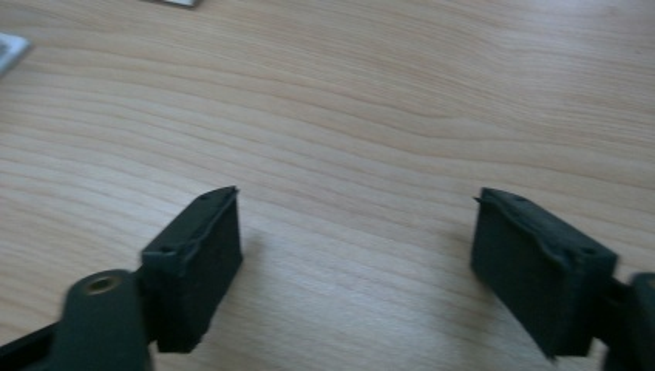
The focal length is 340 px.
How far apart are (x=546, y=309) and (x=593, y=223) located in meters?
0.07

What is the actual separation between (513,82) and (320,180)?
3.66 inches

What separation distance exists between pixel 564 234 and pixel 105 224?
0.13 meters

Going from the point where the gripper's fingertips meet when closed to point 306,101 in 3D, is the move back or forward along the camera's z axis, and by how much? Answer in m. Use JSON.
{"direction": "forward", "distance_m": 0.026}

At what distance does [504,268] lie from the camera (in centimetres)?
7.7

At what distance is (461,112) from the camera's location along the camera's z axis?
0.13m

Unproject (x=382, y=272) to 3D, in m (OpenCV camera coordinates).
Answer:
(0.017, 0.028, 0.105)

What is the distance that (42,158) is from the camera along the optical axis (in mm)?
127

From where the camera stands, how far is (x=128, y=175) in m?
0.12

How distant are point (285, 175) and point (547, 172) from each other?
3.75 inches

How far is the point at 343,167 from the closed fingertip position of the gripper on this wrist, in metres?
0.02

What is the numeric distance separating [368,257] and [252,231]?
1.54 inches

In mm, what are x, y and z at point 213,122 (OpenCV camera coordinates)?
(-45, -25, 134)

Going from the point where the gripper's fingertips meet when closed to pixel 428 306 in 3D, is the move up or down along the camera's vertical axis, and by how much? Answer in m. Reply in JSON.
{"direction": "down", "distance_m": 0.030}

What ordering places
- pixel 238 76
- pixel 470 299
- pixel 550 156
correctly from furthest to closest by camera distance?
pixel 238 76 → pixel 550 156 → pixel 470 299

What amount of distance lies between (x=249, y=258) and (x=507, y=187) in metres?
0.09

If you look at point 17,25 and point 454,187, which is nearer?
point 454,187

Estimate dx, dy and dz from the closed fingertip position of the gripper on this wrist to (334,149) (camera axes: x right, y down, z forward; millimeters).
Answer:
(-6, -20, 15)

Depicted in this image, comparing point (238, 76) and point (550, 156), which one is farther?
point (238, 76)

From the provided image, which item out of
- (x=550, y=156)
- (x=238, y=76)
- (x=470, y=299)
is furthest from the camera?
(x=238, y=76)

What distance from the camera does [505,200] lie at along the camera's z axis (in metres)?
0.08

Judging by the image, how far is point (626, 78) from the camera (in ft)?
0.46

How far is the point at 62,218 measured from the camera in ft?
0.38

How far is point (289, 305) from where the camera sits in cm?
10.1

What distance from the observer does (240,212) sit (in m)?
0.12

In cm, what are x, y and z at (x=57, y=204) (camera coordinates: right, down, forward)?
(-9.5, 0.7, 11.8)

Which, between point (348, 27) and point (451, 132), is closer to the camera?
point (451, 132)
